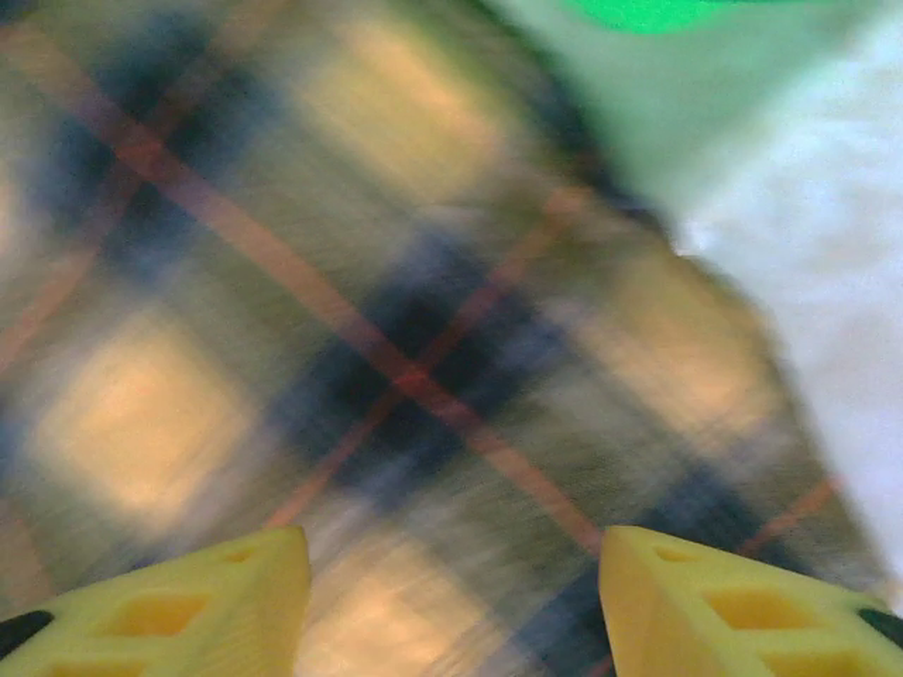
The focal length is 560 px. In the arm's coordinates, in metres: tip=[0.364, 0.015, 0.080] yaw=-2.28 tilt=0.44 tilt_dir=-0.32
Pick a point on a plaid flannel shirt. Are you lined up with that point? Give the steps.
Plaid flannel shirt: pixel (383, 325)
Spot straight below the gripper: (495, 454)
Gap right in the picture ≈ -0.033 m
Gap up in the picture ≈ 0.038 m
Picture right, in the arm's axes = (cos(yaw), sin(yaw)) = (cos(-2.28), sin(-2.28)) = (-0.651, -0.759)
Picture up, in the arm's axes = (-sin(yaw), cos(yaw)) = (0.759, -0.651)
Move = gap right × picture right + gap up × picture up = -0.033 × (-0.651, -0.759) + 0.038 × (0.759, -0.651) = (0.050, 0.000) m
Goal = tip + move = (0.364, 0.015) + (0.050, 0.000) = (0.414, 0.015) m
Distance to move = √(0.050² + 0.000²) = 0.050 m
Lined up (within 0.02 m)? 0.050 ≥ 0.02, so no
